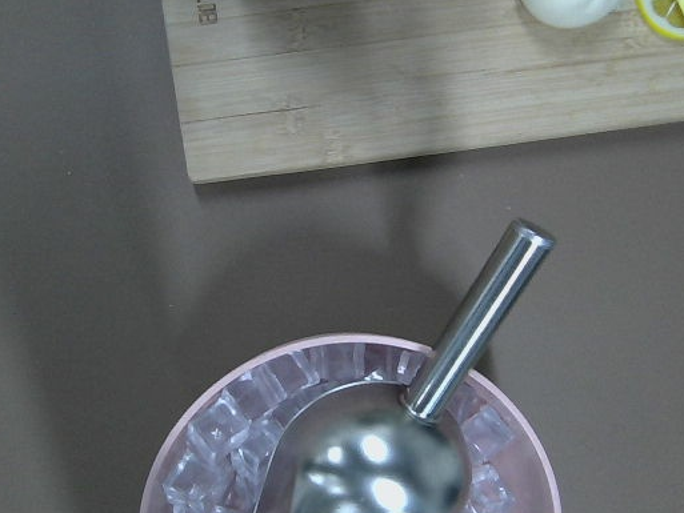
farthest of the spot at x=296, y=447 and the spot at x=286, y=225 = spot at x=286, y=225
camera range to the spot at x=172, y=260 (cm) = 36.2
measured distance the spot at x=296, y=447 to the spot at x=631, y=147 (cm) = 26.2
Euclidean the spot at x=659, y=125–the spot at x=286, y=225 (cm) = 22.8
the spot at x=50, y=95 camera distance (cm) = 34.8
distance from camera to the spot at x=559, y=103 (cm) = 35.6
